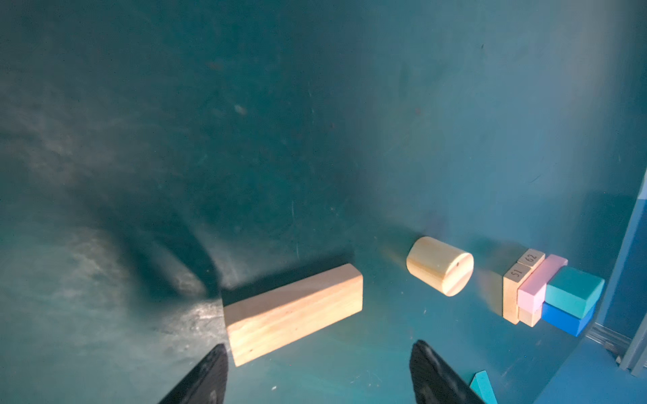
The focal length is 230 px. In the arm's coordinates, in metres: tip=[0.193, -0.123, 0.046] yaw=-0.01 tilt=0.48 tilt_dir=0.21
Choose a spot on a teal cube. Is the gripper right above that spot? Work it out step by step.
Teal cube: at (574, 289)
Going straight down, the gripper lands at: (297, 315)
Gap right in the picture ≈ 0.267 m
Gap up in the picture ≈ -0.051 m (measured parallel to the ground, though from here the point appears above the landing spot)
Picture right, in the arm's axes = (cos(yaw), sin(yaw)) = (cos(-0.01), sin(-0.01)) = (1.000, -0.010)
Picture up, in the arm's axes = (-sin(yaw), cos(yaw)) = (0.010, 1.000)
Move = gap right × picture right + gap up × picture up = 0.267 × (1.000, -0.010) + (-0.051) × (0.010, 1.000) = (0.266, -0.054) m
New position = tip + move = (0.193, -0.123) + (0.266, -0.054) = (0.459, -0.177) m
Length of the move = √(0.266² + (-0.054)²) = 0.271 m
Lined up (within 0.02 m)? 0.271 ≥ 0.02, so no
